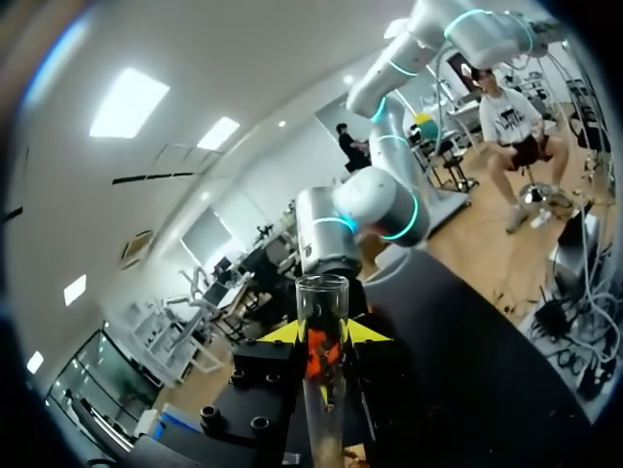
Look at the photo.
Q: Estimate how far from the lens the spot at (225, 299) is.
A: 2047 mm
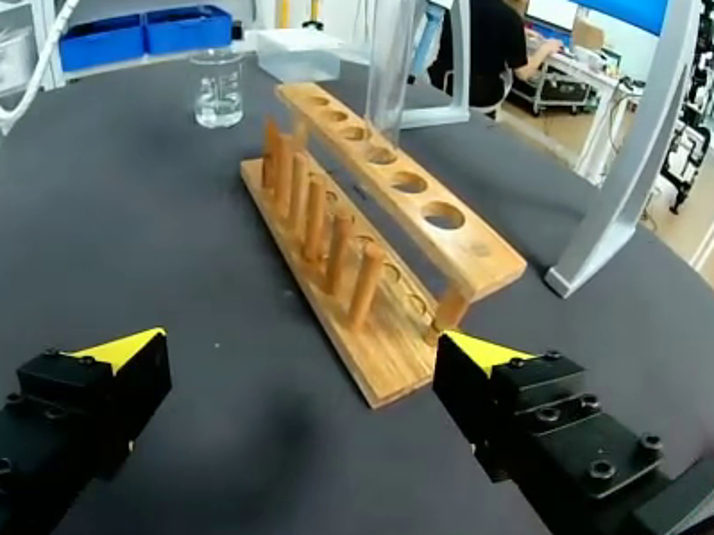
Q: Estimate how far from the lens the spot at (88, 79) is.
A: 492 mm
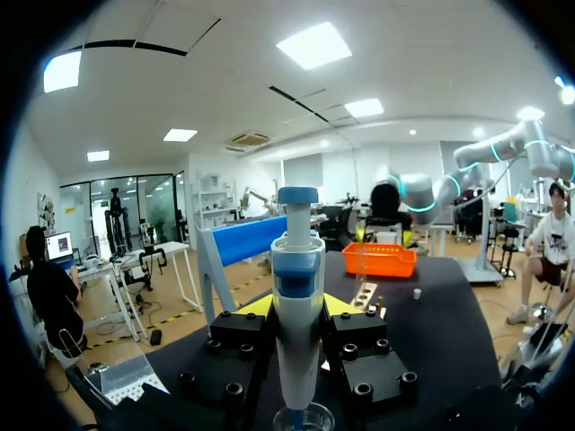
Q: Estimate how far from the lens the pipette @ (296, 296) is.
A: 88 mm
